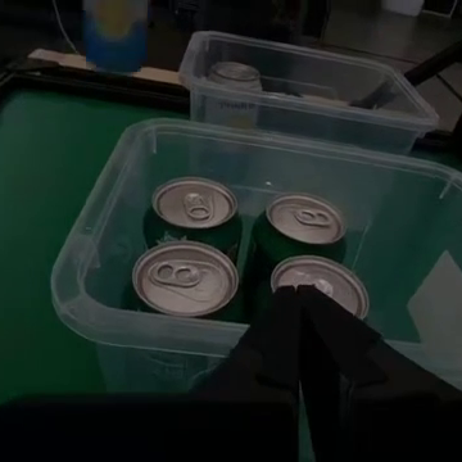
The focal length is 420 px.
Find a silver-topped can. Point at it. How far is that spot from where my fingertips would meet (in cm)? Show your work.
Where the fingertips would meet: pixel (292, 308), depth ≈ 11.0 cm
Silver-topped can: pixel (186, 275), depth ≈ 21.5 cm
Forward = object depth − fingertip depth = 21.5 − 11.0 = 10.5 cm
Right of the fingertips ≈ -4.5 cm
Down from the fingertips ≈ 0.1 cm
Straight-line distance = √(forward² + right² + down²) = √(10.5² + (-4.5)² + 0.1²) = 11.4 cm
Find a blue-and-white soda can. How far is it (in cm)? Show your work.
Position in the image: (117, 23)
Edge pixels: (84, 36), (145, 36)
Span in the image = 145 − 84 = 61 px
True span ≈ 6.1 cm
Distance from the camera = focal length × true span / span in the image = 420 × 6.1 / 61 = 42.0 cm
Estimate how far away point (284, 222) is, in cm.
26.8
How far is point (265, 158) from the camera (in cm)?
30.4
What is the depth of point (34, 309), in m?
0.331
